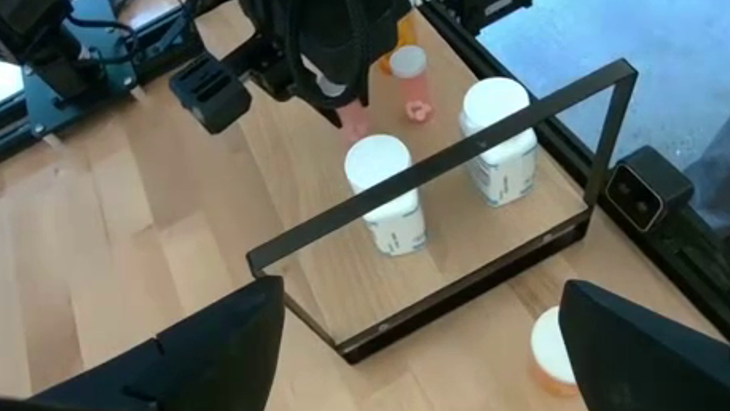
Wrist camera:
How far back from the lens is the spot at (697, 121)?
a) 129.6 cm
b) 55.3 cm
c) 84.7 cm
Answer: a
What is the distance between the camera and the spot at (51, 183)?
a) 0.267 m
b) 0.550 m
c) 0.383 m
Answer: b
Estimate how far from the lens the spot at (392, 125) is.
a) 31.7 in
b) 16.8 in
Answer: b
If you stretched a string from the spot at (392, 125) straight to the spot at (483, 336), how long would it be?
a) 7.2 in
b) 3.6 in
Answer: a
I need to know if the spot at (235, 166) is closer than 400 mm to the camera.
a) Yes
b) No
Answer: b
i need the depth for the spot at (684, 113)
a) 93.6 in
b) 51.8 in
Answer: b
